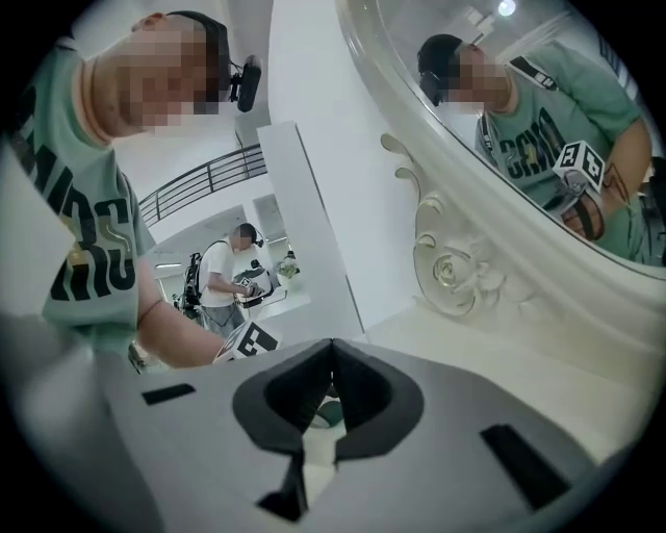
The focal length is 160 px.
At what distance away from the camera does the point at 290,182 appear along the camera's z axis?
0.826 m

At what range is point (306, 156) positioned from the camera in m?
0.831

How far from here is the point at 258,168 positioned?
2873mm

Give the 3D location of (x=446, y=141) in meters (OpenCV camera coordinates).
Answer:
(0.135, -0.148, 0.134)

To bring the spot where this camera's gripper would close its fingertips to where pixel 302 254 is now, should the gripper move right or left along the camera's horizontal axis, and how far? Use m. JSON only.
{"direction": "left", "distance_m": 0.167}

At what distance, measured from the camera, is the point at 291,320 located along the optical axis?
0.905m

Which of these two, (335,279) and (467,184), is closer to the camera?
(467,184)

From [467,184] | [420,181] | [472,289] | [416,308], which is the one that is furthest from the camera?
[416,308]

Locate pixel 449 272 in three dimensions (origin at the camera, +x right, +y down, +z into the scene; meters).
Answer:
(0.159, 0.009, 0.189)

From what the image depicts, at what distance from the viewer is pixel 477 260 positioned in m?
0.151

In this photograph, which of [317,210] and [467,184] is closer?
[467,184]

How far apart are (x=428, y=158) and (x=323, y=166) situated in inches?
23.59

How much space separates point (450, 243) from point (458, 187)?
73 mm

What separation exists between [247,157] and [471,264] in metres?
4.068

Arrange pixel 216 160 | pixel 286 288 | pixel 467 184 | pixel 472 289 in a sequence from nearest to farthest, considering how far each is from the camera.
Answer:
pixel 467 184 < pixel 472 289 < pixel 286 288 < pixel 216 160

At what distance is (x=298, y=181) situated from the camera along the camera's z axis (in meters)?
0.833

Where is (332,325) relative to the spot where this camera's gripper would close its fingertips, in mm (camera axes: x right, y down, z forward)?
(0, 315, 826)

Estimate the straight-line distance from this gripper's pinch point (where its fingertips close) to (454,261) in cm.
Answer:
19.2

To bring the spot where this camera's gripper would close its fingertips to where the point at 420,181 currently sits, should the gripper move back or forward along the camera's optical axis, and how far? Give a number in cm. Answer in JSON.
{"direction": "forward", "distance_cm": 8.5}

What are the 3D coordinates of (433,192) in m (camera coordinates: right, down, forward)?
(0.133, -0.098, 0.179)

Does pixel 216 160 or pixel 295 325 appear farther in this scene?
pixel 216 160

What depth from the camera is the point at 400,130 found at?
0.567ft

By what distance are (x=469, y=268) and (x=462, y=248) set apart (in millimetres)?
27

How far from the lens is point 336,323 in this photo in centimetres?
93.5

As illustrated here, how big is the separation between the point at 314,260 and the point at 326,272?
0.304 feet

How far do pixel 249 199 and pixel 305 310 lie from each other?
2.747m

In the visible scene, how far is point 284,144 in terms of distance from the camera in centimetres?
80.6
